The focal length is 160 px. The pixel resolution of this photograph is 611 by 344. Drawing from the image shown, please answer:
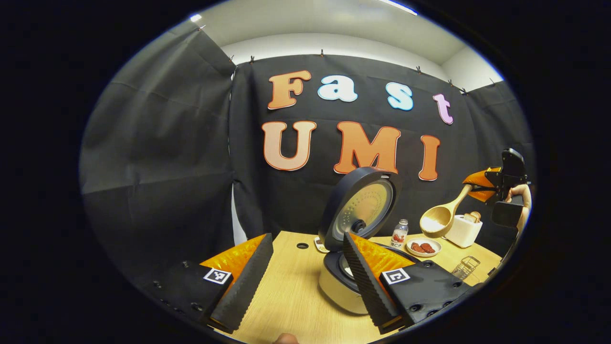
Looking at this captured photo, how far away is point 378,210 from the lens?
0.38 m

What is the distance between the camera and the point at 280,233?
2.593ft

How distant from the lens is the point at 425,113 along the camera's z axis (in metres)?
0.68

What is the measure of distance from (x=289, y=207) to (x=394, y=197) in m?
0.64

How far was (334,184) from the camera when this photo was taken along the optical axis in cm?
80.4

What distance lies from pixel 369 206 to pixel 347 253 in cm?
26.6

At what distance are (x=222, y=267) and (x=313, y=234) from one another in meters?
0.87

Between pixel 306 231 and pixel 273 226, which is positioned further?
pixel 273 226

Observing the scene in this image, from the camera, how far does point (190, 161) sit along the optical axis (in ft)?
1.92

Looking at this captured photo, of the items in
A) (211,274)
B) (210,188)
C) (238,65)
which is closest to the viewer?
(211,274)

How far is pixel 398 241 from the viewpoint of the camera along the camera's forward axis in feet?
1.64

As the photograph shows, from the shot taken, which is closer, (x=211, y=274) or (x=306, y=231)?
(x=211, y=274)

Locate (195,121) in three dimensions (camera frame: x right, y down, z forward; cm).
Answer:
(-55.5, -30.6, 59.1)

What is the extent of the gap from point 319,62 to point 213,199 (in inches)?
46.73

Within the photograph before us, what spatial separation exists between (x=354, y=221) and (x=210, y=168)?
2.508ft

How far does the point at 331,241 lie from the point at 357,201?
126 mm

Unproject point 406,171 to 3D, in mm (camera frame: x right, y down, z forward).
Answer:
(584, -20, 732)

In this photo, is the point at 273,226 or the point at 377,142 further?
the point at 273,226

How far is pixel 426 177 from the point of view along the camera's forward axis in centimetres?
70.9

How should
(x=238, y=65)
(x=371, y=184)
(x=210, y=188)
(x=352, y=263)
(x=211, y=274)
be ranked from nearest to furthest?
(x=211, y=274), (x=352, y=263), (x=371, y=184), (x=210, y=188), (x=238, y=65)

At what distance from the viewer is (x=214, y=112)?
72.6 cm

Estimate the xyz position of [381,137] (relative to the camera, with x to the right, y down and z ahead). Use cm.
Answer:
(42.3, -22.6, 73.7)

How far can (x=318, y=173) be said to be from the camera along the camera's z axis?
81.7 cm
